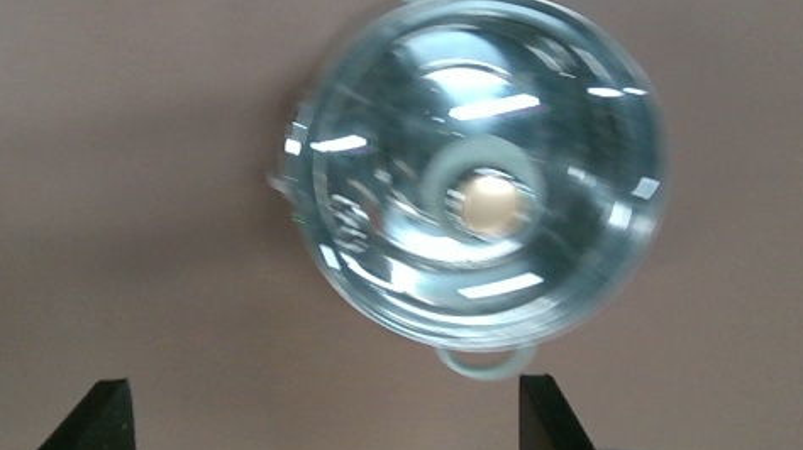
Question: Checking: how far is the pot at <476, 200> from my camera right now? (Unit: centimeters)
Answer: 38.7 centimetres

Question: how wide the pot at <476, 200> is? (Unit: centimeters)
Answer: 24.9 centimetres

